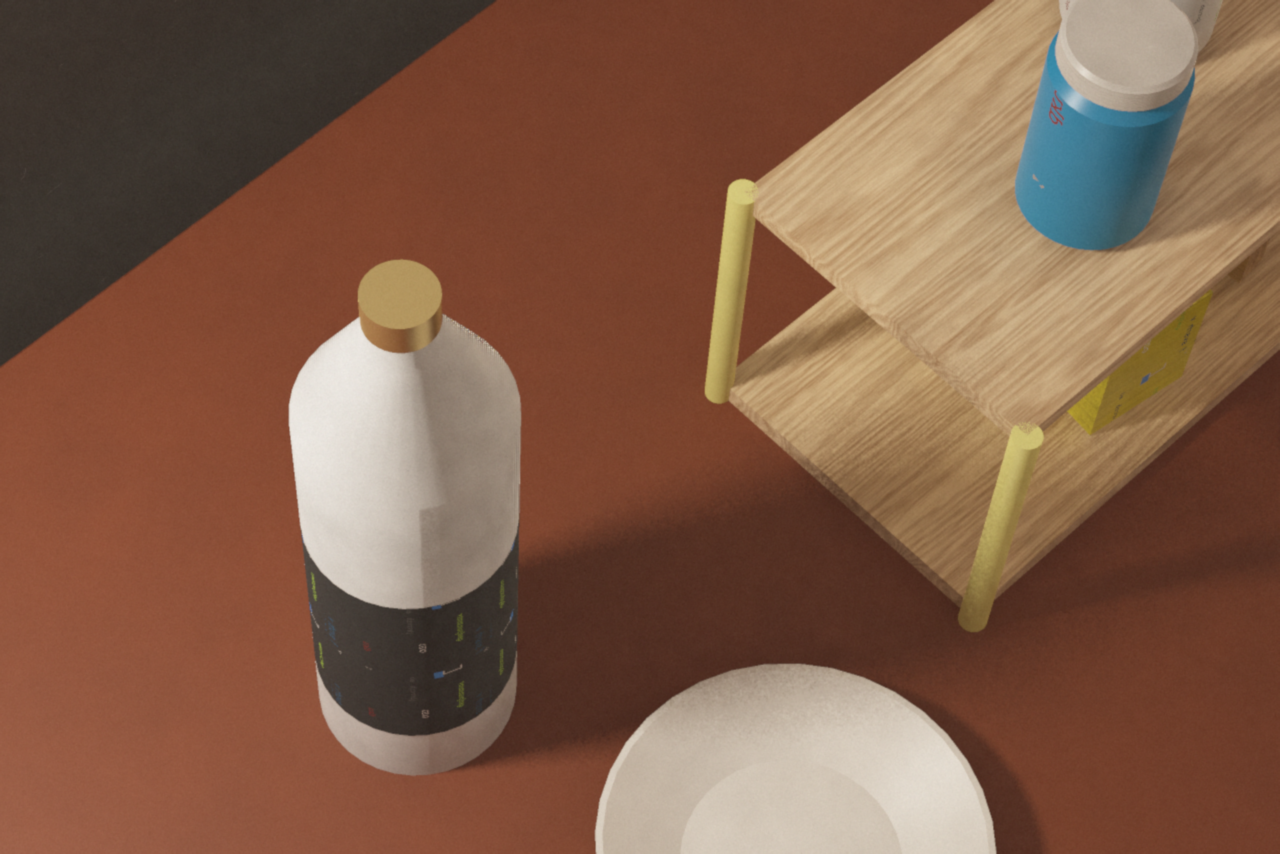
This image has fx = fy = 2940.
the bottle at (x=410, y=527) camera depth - 1.1 metres
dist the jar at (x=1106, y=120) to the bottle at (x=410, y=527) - 0.3 metres
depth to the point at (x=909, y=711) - 1.3 metres
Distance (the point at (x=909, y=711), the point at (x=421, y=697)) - 0.2 metres
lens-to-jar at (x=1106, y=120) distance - 1.2 metres
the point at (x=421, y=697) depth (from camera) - 1.2 metres
